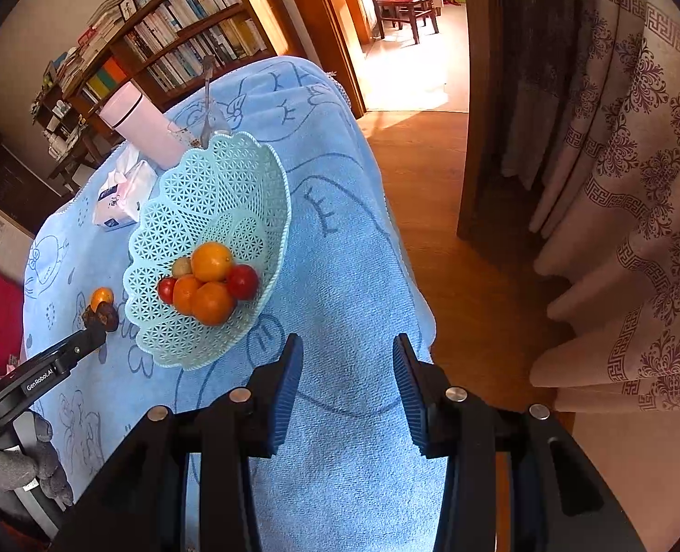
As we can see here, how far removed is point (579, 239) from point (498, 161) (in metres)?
0.48

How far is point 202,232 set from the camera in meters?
0.28

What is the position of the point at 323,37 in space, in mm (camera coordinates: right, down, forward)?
(-77, -1046, 917)

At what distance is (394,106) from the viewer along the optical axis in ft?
4.46

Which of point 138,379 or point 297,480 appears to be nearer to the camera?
point 297,480

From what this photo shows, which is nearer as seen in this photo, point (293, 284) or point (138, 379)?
point (293, 284)

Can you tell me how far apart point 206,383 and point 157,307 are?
95 millimetres

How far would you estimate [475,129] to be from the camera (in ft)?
1.65

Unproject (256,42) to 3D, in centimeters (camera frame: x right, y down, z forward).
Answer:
(-34.4, -93.9, 81.2)

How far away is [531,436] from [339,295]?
148mm

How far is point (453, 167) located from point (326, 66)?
762 millimetres

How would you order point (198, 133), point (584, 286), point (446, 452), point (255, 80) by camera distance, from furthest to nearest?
point (584, 286) → point (255, 80) → point (198, 133) → point (446, 452)

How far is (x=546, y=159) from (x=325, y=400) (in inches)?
40.08

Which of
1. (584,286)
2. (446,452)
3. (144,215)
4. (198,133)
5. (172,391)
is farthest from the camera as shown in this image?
(584,286)

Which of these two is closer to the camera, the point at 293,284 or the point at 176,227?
the point at 293,284

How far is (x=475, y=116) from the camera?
1.546 feet

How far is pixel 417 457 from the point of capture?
14.3cm

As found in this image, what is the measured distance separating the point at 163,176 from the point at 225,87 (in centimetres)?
24.5

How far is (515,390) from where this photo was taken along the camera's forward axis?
65.2cm

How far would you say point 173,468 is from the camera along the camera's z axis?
53mm

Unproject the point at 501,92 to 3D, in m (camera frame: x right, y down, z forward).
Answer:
(0.427, -0.488, 0.544)

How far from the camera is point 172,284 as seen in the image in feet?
0.80

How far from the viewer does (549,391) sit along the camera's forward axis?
609 millimetres
